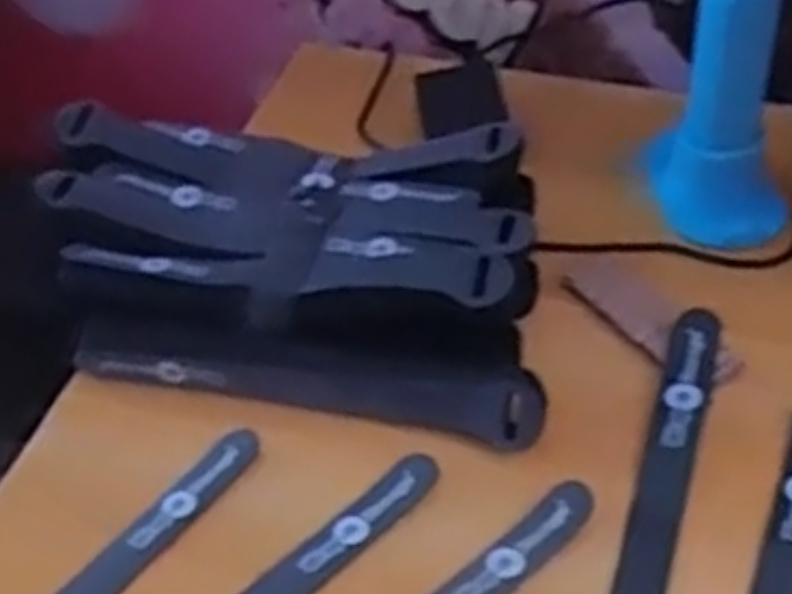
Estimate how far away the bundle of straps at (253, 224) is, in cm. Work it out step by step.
Edges: (41, 202), (535, 228)
Real span ≈ 22.2 cm
Span in pixels = sqrt((535 - 41)^2 + (228 - 202)^2) = 495 px
Focal length ≈ 1260 px
Distance = focal length * real span / span in pixels = 1260 * 22.2 / 495 = 56.5 cm
